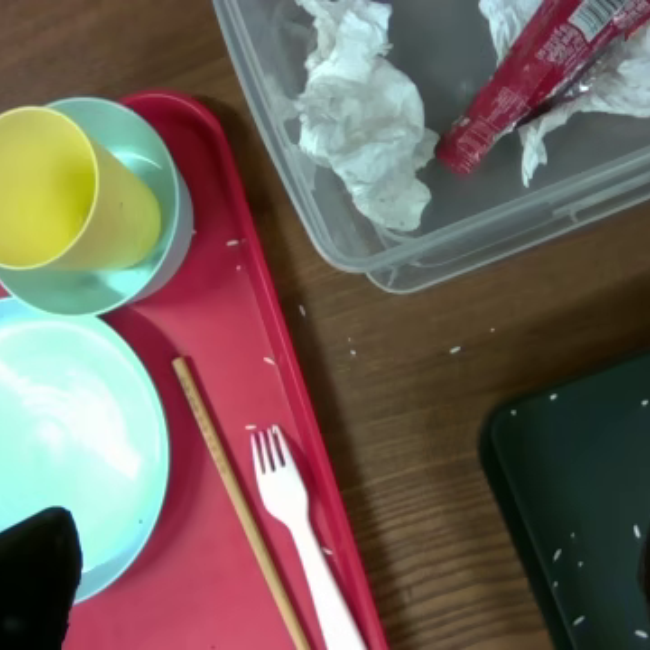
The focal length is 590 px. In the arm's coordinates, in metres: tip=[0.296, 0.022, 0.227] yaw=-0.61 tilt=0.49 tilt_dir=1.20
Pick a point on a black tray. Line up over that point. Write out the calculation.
Black tray: at (567, 443)
Spot straight below the gripper: (414, 406)
Offset right in the picture ≈ 0.082 m
Offset up in the picture ≈ -0.017 m
Picture right, in the arm's axes = (cos(yaw), sin(yaw)) = (cos(-0.61), sin(-0.61)) = (0.820, -0.573)
Picture up, in the arm's axes = (-sin(yaw), cos(yaw)) = (0.573, 0.820)
Move = offset right × picture right + offset up × picture up = 0.082 × (0.820, -0.573) + (-0.017) × (0.573, 0.820) = (0.057, -0.061) m
New position = tip + move = (0.296, 0.022) + (0.057, -0.061) = (0.353, -0.039) m
Length of the move = √(0.057² + (-0.061)²) = 0.083 m
Lined up to begin with (within 0.02 m)? 0.083 ≥ 0.02, so no
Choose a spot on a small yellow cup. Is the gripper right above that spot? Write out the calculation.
Small yellow cup: at (58, 210)
Spot straight below the gripper: (414, 406)
Offset right in the picture ≈ -0.189 m
Offset up in the picture ≈ 0.106 m
Picture right, in the arm's axes = (cos(yaw), sin(yaw)) = (cos(-0.61), sin(-0.61)) = (0.820, -0.573)
Picture up, in the arm's axes = (-sin(yaw), cos(yaw)) = (0.573, 0.820)
Move = offset right × picture right + offset up × picture up = -0.189 × (0.820, -0.573) + 0.106 × (0.573, 0.820) = (-0.094, 0.195) m
New position = tip + move = (0.296, 0.022) + (-0.094, 0.195) = (0.202, 0.217) m
Length of the move = √((-0.094)² + 0.195²) = 0.216 m
Lined up (within 0.02 m)? 0.216 ≥ 0.02, so no
